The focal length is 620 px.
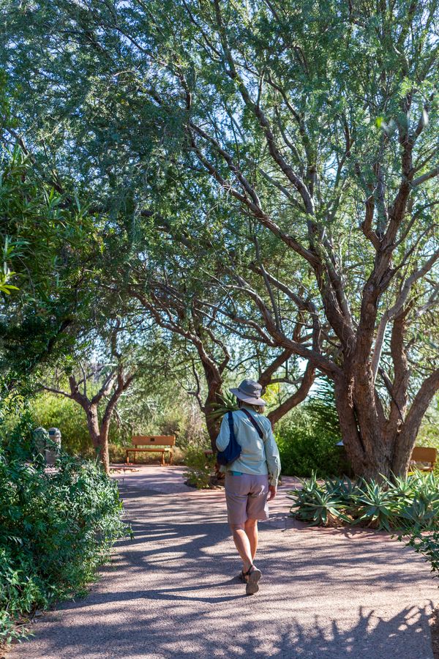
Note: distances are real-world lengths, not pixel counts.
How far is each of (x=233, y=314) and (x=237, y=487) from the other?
5.40 metres

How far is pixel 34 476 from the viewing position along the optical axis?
16.6 feet

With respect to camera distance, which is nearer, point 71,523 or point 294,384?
point 71,523

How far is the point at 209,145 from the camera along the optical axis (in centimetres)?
924

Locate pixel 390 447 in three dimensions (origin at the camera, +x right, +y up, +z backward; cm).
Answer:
(278, -192, -1013)

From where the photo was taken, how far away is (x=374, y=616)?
4832 millimetres

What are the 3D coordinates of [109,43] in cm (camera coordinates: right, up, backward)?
(-153, 396, -863)

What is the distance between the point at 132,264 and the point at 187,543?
3801 millimetres

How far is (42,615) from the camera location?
4.73 meters

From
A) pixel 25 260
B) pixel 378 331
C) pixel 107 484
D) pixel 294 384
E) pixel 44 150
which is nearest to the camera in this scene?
pixel 25 260

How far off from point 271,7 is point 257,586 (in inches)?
292

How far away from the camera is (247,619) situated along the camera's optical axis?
15.5 ft

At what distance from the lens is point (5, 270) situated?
3.88m

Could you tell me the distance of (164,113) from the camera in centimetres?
829

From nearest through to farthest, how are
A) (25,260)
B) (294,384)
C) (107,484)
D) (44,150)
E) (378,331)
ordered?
(25,260) < (107,484) < (44,150) < (378,331) < (294,384)

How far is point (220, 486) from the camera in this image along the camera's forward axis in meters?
14.2

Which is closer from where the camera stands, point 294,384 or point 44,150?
point 44,150

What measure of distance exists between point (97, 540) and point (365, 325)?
17.5 ft

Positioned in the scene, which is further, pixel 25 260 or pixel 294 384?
pixel 294 384

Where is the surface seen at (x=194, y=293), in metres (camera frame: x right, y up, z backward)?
(-0.37, 0.53, -9.17)

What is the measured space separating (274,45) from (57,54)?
10.2ft

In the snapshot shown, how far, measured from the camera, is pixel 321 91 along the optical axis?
761 centimetres

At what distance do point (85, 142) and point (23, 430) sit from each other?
437cm
